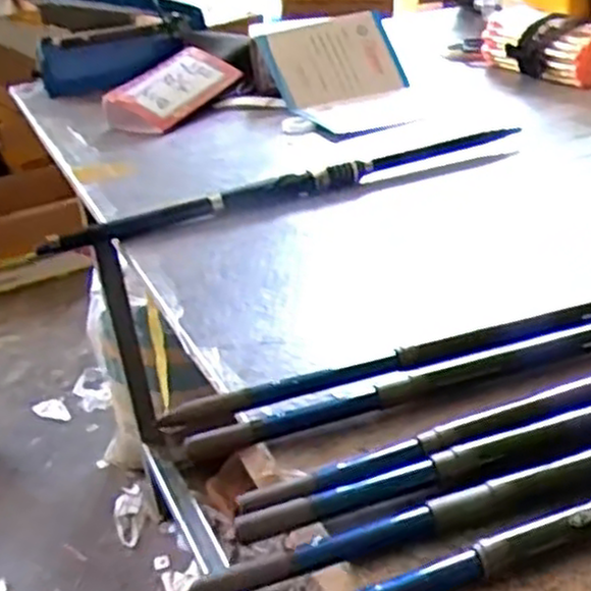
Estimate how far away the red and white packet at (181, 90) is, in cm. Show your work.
Endpoints: (112, 127), (227, 62)
Real span ~ 19.4 cm
Span in the image = sqrt((227 - 112)**2 + (127 - 62)**2) = 132 px
Focal length ~ 800 px
Distance from the camera = focal length * real span / span in the image = 800 * 19.4 / 132 = 117.6 cm
